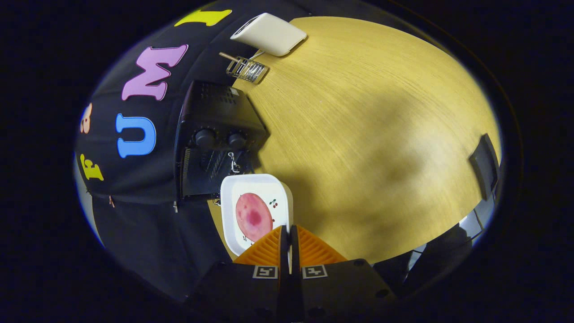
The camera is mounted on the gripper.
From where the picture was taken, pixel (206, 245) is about 73 centimeters away.
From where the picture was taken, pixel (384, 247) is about 16 centimeters away.
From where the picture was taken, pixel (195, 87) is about 25 centimeters away.
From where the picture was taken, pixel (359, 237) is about 19 centimeters away.
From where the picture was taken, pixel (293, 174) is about 28 centimeters away.
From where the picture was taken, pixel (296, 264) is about 8 centimeters away.
